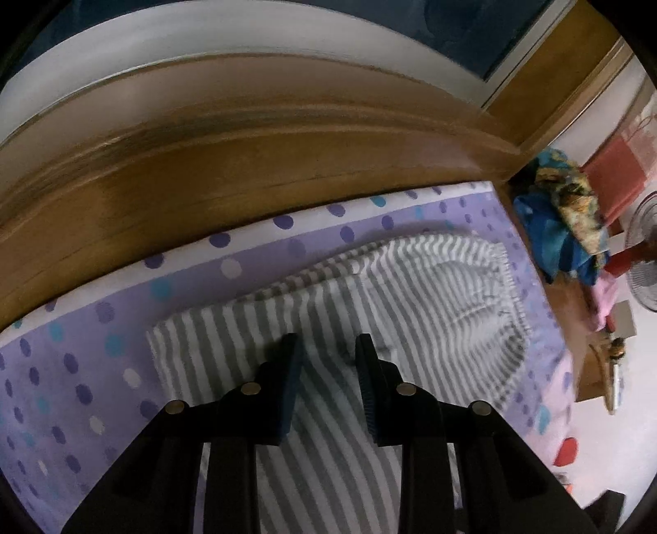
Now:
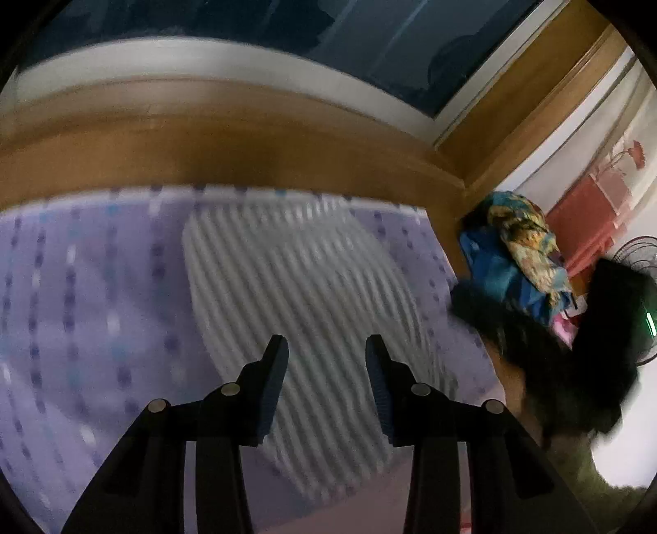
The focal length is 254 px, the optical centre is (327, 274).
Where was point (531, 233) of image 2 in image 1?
[581, 198]
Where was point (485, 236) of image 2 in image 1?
[536, 199]
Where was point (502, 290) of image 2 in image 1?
[557, 253]
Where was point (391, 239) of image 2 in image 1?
[476, 224]
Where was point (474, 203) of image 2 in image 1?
[522, 166]
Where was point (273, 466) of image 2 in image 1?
hidden
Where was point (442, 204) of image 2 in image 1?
[500, 172]
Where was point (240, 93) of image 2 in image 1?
[308, 73]
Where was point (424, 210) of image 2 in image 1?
[490, 184]
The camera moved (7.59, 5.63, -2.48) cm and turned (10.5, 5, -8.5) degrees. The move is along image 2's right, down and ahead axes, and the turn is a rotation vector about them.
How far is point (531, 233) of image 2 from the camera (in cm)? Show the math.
In image 1: (581, 198)
Lens distortion: too large to triangulate
Estimated depth ≈ 33.9 cm
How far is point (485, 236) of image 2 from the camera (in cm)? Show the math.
In image 1: (536, 199)
Lens distortion: too large to triangulate
Estimated depth ≈ 42.3 cm
